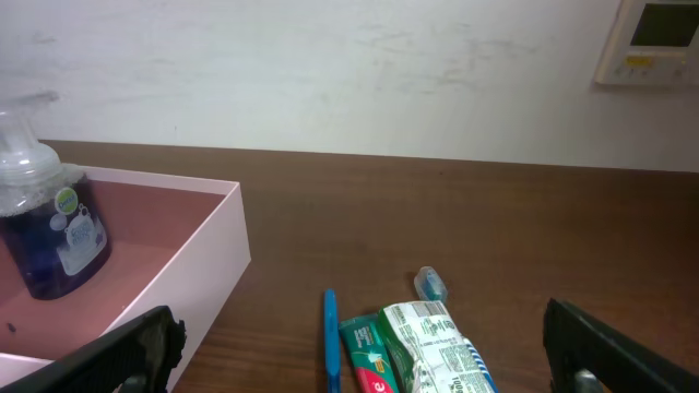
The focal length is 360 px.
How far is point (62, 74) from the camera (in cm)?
59.5
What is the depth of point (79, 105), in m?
0.622
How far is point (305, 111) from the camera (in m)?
0.594
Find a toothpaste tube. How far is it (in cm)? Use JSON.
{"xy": [363, 342], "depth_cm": 27.2}
